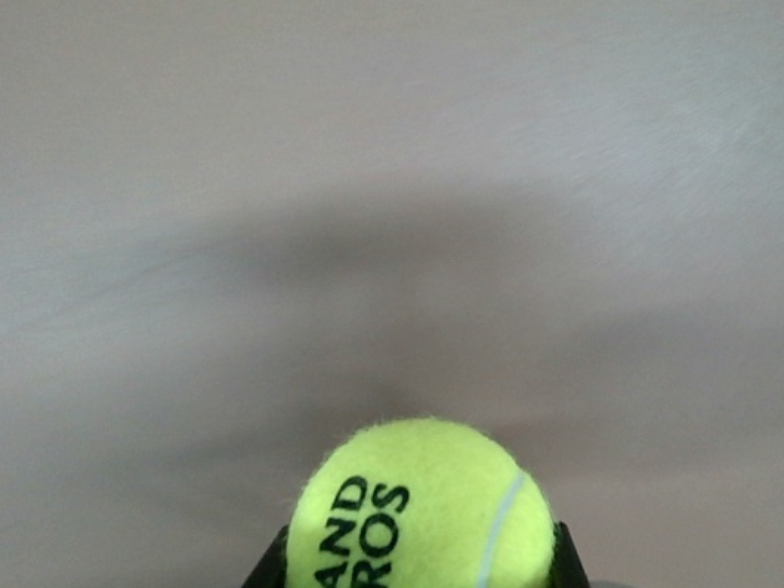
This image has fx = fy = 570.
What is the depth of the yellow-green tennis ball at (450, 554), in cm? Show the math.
Physical span ≈ 5.7 cm
Opposite edges: (287, 554), (552, 554)
Span in pixels = 552 − 287 = 265 px
Depth = focal length × physical span / span in pixels = 570 × 5.7 / 265 = 12.3 cm
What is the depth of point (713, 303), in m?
0.224
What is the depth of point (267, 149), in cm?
22.3
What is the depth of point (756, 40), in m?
0.203
